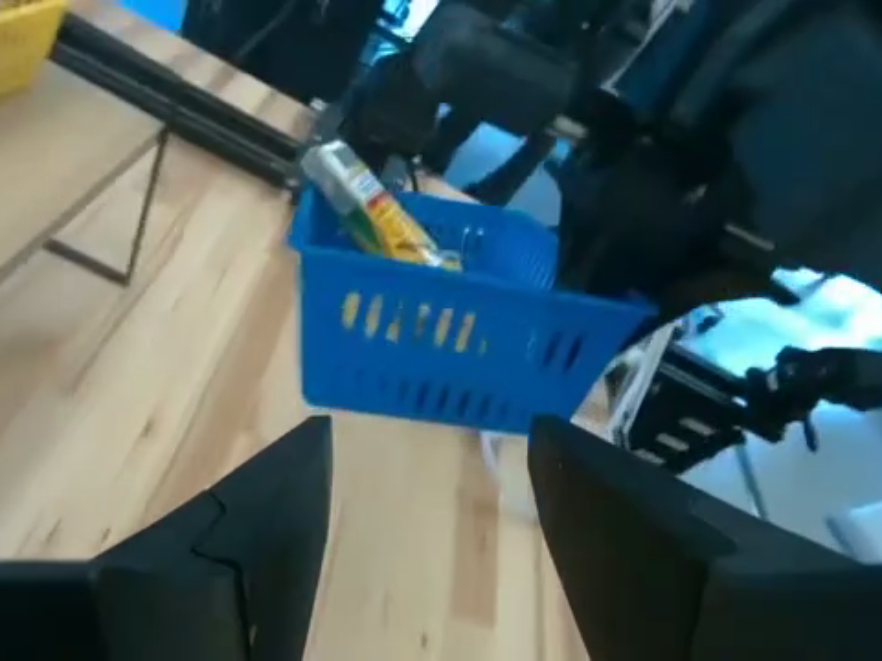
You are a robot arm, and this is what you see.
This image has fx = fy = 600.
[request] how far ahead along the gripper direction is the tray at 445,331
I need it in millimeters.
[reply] Roughly 77 millimeters
